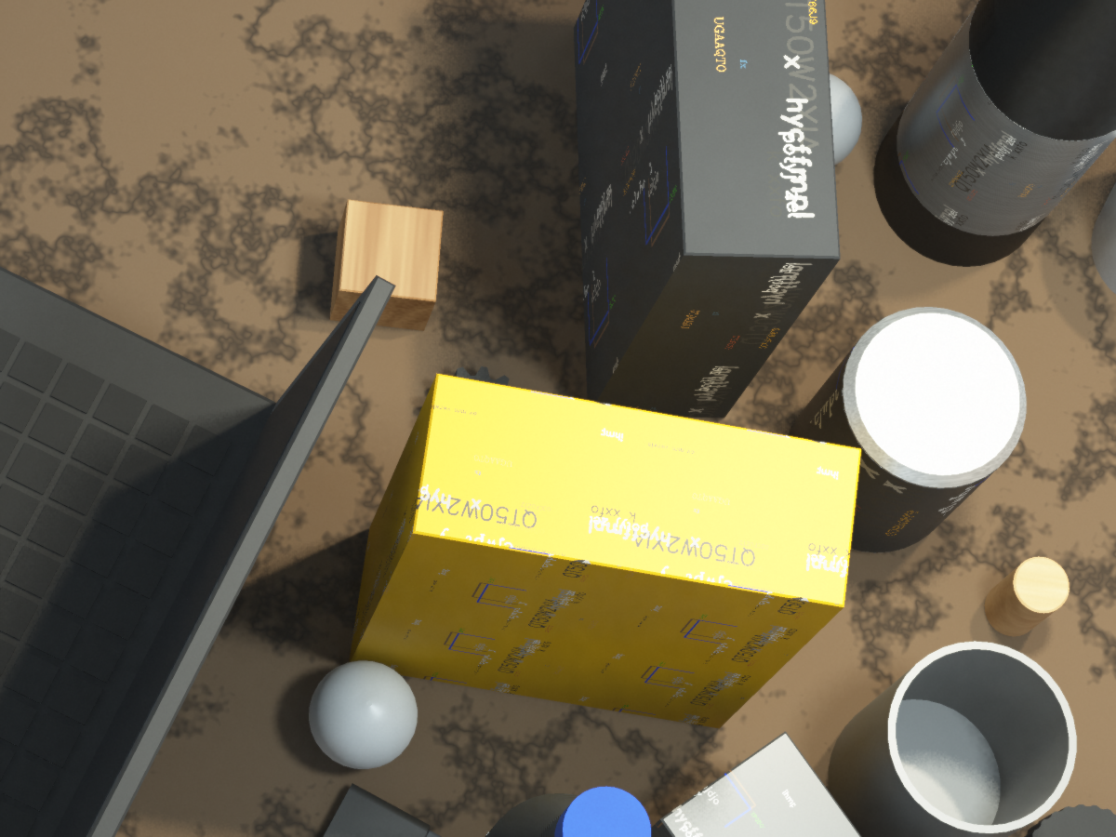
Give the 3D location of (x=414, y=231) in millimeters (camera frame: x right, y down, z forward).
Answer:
(-58, -76, 1412)

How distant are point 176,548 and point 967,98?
361 millimetres

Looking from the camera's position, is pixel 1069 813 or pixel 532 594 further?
pixel 1069 813

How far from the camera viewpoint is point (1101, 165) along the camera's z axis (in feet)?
4.971

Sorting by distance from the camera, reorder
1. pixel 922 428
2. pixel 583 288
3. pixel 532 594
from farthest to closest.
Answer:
pixel 583 288
pixel 922 428
pixel 532 594

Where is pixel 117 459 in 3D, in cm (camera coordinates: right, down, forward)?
(-17.7, 1.7, 139.3)

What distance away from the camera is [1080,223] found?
1.505 metres

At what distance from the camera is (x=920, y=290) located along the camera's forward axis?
148.4cm

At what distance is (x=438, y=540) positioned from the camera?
1201 mm

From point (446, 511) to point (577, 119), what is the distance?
1.062ft

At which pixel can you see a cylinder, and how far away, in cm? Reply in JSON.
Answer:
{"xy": [1027, 596], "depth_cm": 140.6}

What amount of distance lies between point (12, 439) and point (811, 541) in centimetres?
35.2

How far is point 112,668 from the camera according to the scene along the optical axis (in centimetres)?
136.7

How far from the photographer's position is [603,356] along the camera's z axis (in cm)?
140.9

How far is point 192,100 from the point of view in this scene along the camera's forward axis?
145.5 centimetres

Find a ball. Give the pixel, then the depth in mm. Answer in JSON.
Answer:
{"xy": [363, 714], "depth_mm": 1348}

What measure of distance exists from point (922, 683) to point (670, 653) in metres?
0.137

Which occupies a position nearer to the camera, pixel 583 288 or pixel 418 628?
pixel 418 628

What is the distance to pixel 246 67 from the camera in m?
1.463
